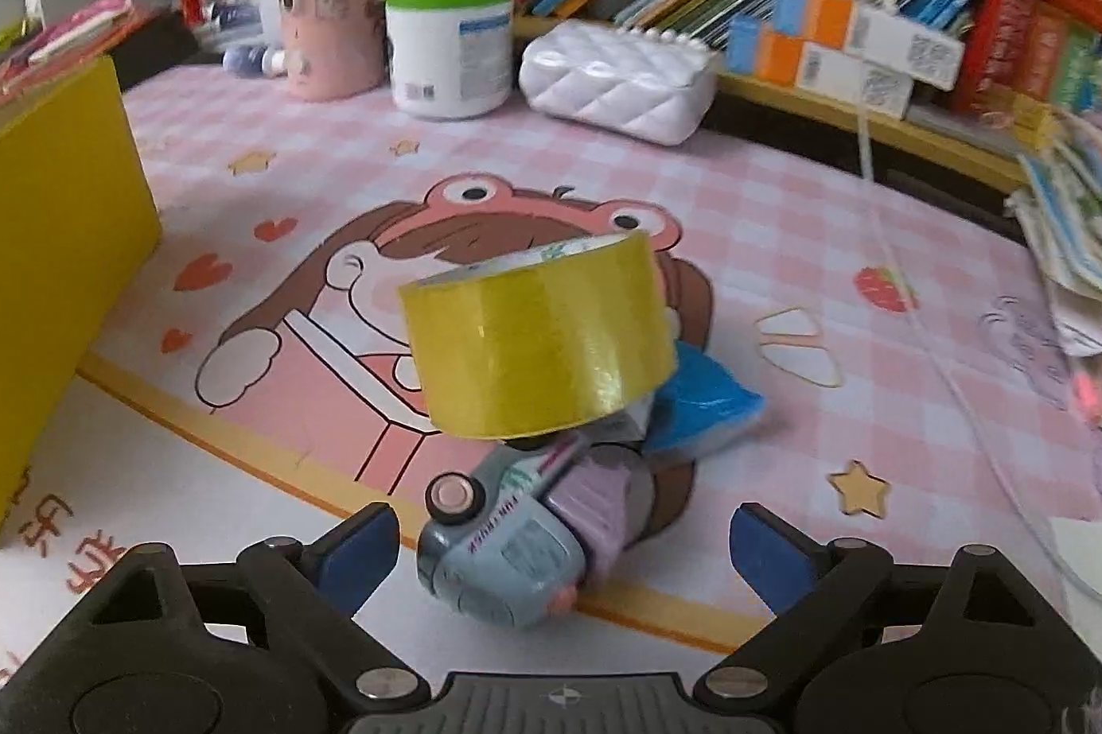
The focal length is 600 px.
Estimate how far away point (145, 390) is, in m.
0.210
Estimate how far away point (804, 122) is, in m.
0.398
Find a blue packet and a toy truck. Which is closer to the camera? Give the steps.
Blue packet: at (708, 405), depth ≈ 19.3 cm
Toy truck: at (501, 548), depth ≈ 13.9 cm
Depths: 13.9 < 19.3
Closer to the camera: toy truck
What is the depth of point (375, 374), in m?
0.224
